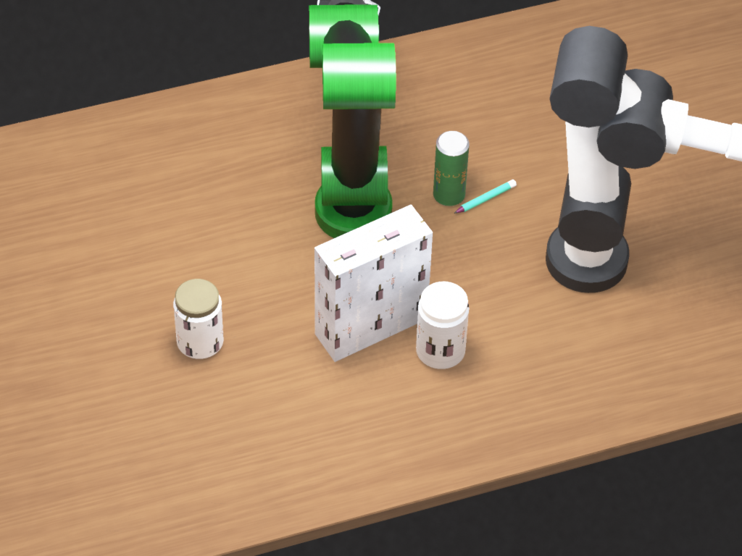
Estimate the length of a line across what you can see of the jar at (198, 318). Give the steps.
Physical size: about 7.2 cm
Edge pixels: (175, 320), (222, 317)
Size in the image = sqrt((222 - 175)^2 + (320 - 317)^2) = 47 px
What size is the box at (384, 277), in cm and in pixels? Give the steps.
Physical size: about 19.8 cm
Edge pixels: (314, 309), (431, 257)
Size in the image = sqrt((431 - 314)^2 + (309 - 257)^2) = 128 px
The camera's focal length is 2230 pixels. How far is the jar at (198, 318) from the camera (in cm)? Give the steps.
Distance from the camera = focal length * physical size / size in the image = 2230 * 7.2 / 47 = 341.6 cm
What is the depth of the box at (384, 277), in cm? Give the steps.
Distance from the camera = focal length * physical size / size in the image = 2230 * 19.8 / 128 = 345.0 cm
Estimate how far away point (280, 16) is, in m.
5.126
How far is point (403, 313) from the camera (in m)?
3.470
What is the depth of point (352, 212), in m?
3.589
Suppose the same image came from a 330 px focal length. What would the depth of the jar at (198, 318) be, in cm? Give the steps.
Distance from the camera = focal length * physical size / size in the image = 330 * 7.2 / 47 = 50.6 cm
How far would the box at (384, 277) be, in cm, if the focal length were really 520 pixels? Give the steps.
Distance from the camera = focal length * physical size / size in the image = 520 * 19.8 / 128 = 80.4 cm
